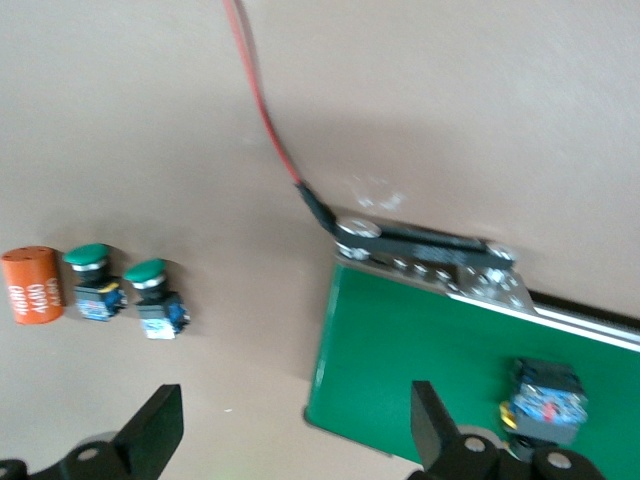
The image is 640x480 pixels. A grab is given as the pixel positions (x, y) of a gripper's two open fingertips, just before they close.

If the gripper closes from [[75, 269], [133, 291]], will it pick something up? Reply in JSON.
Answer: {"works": true}

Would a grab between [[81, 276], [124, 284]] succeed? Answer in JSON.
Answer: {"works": true}

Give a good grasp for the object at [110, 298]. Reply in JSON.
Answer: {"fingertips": [[71, 271], [128, 275]]}

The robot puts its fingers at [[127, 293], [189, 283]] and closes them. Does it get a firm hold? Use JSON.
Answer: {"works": true}

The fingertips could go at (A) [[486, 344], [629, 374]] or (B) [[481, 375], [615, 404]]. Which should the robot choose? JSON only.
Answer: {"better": "B", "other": "misses"}

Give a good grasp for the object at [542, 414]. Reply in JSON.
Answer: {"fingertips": [[490, 396], [588, 421]]}

